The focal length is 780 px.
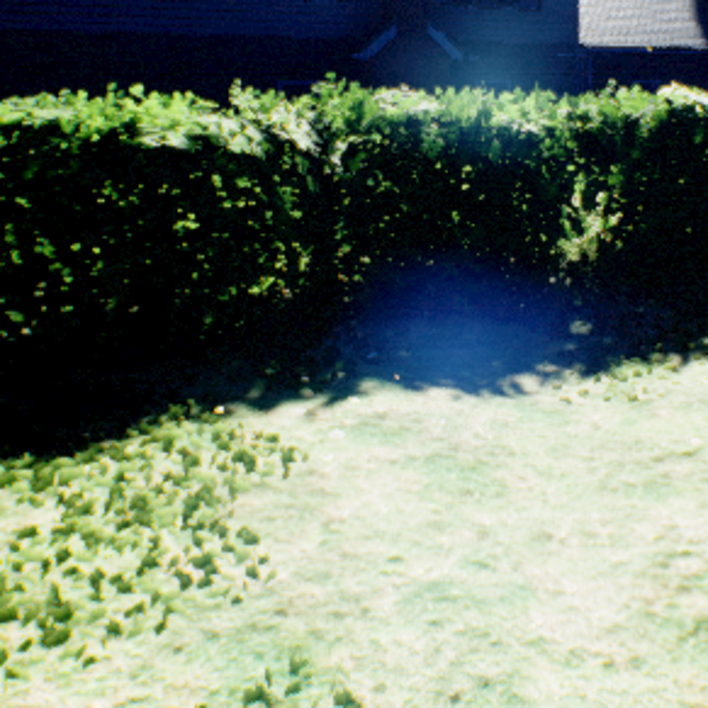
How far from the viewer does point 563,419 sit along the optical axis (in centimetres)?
628

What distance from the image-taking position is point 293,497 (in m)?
5.08

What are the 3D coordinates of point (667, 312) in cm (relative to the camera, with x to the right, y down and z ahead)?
(373, -49, 888)

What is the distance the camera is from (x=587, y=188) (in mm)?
8948

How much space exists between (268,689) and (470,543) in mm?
1372

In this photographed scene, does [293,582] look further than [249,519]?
No

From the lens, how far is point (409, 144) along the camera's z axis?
824 centimetres

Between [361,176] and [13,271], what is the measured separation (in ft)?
10.7

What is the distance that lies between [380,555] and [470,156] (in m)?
5.27

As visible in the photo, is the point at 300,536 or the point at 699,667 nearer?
the point at 699,667

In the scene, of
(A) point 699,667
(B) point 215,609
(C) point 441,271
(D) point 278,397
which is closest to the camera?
(A) point 699,667

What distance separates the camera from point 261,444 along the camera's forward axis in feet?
19.1

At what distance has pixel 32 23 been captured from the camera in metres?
15.1

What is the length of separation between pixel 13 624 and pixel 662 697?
2966mm

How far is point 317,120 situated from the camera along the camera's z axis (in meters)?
8.23

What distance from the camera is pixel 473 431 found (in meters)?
5.93

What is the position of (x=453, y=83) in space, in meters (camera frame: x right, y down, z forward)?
(2.43, -6.66, 18.22)

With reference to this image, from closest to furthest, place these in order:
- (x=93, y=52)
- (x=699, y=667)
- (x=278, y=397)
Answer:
(x=699, y=667)
(x=278, y=397)
(x=93, y=52)

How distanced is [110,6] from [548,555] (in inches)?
584

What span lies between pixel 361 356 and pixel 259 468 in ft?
6.93

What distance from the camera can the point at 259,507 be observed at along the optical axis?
197 inches

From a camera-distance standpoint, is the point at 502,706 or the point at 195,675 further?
the point at 195,675

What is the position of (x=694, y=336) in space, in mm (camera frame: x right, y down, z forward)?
(3596, -176, 7898)
